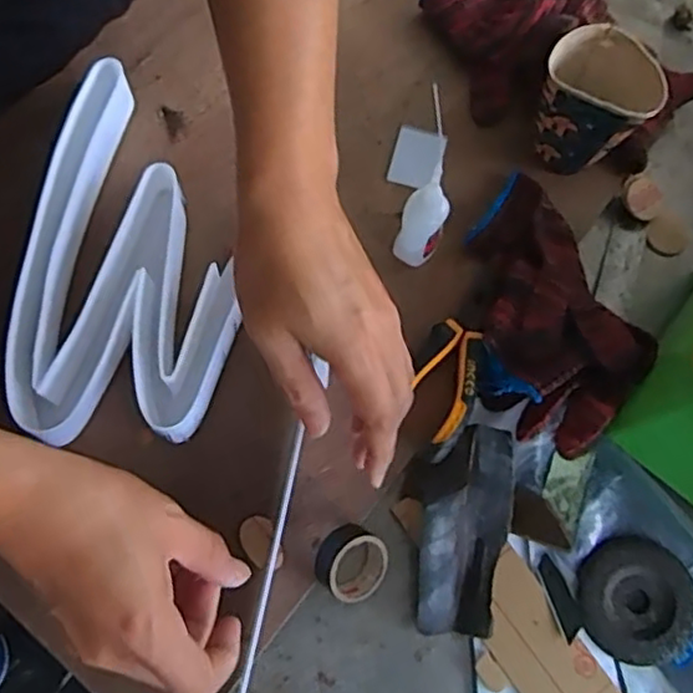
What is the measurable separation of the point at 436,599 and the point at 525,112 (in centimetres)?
37.0

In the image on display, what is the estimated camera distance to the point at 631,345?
1.512 feet

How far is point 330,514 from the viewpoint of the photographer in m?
0.476

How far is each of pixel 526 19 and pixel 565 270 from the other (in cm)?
21.8

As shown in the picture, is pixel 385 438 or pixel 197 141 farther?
pixel 197 141

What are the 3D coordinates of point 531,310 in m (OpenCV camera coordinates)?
(0.127, -0.026, 0.486)

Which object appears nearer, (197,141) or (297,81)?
(297,81)

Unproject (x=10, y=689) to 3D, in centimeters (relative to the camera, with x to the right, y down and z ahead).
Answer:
(-28.1, 28.5, 60.8)

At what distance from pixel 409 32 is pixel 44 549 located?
47.8 centimetres

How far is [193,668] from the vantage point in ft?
1.161

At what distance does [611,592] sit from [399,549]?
0.464 feet

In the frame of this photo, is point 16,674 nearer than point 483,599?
No

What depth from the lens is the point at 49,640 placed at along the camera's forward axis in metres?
0.446

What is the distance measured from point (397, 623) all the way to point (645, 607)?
0.535 ft

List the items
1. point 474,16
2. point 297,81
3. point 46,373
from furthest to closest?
point 474,16, point 46,373, point 297,81

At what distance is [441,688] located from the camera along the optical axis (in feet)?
1.536

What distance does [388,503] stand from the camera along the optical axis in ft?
1.629

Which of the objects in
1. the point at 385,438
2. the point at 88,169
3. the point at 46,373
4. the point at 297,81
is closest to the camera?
the point at 297,81

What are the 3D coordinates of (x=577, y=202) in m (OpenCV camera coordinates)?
(0.186, -0.117, 0.566)

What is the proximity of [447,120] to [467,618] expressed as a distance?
1.226 feet

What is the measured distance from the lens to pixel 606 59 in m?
0.498

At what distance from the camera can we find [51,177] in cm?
49.3

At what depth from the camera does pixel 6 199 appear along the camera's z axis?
0.525 meters
